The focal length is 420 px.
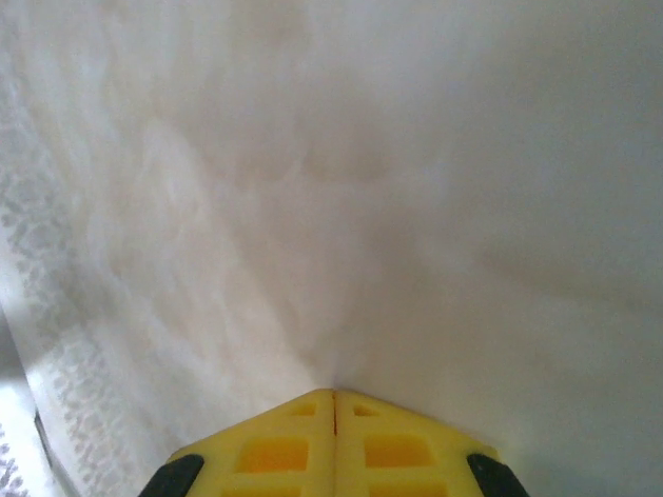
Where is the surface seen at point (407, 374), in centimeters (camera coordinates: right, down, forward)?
(1.4, 2.4, 7.8)

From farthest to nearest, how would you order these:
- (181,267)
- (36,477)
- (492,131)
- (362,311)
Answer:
(36,477)
(181,267)
(362,311)
(492,131)

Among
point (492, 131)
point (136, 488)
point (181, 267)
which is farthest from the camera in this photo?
point (136, 488)

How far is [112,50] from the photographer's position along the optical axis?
4.68 inches

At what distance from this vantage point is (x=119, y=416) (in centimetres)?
23.7

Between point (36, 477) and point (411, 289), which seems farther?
point (36, 477)

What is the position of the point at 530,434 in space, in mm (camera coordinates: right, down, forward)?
(31, 29, 64)

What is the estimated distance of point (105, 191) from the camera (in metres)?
0.153

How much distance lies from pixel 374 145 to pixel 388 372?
43 millimetres

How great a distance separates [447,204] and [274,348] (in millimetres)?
63

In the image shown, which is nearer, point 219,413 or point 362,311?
point 362,311

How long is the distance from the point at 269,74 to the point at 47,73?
13.0cm

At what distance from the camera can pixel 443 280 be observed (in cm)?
6.7

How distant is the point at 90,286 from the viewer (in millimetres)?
202

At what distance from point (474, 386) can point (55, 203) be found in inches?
8.39

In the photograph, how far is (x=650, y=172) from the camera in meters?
0.045

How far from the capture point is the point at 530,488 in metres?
0.066

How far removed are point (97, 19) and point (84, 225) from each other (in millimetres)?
93

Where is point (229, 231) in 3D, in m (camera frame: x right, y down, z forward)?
(-0.026, -0.004, 0.104)

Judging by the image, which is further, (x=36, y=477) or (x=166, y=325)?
(x=36, y=477)

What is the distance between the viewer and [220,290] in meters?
0.116

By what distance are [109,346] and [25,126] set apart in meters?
0.115

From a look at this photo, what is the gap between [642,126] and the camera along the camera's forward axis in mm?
45
